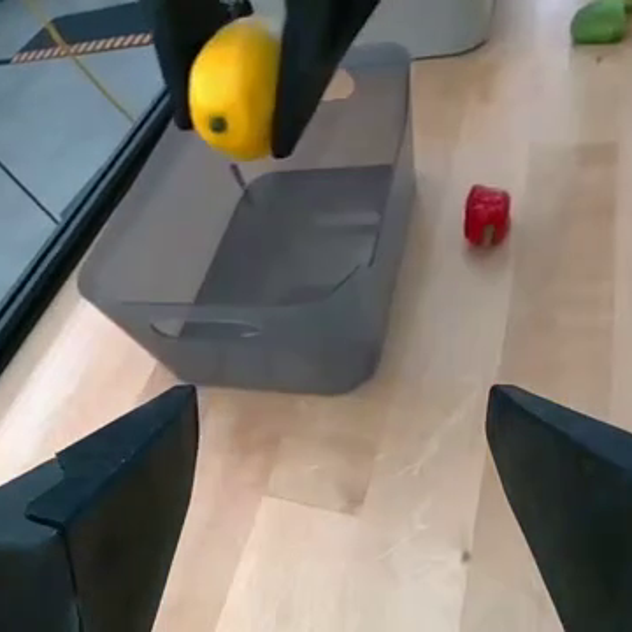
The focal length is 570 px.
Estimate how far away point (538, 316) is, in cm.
28.1
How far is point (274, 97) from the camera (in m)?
0.221
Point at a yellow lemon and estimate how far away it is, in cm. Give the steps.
Position in the image: (232, 76)
Opposite edges: (190, 83), (274, 92)
Span in pixels = √((274 - 190)² + (92 - 83)²) = 84 px
True span ≈ 3.4 cm
Depth = focal length · true span / span in pixels = 570 · 3.4 / 84 = 23.1 cm
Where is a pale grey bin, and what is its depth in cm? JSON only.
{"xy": [237, 274], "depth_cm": 36.2}
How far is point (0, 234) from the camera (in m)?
2.082
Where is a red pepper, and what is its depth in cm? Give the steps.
Position in the image: (487, 202)
Opposite edges: (487, 186), (487, 244)
Span in pixels = 244 - 186 = 58 px
True span ≈ 3.1 cm
Depth = focal length · true span / span in pixels = 570 · 3.1 / 58 = 30.5 cm
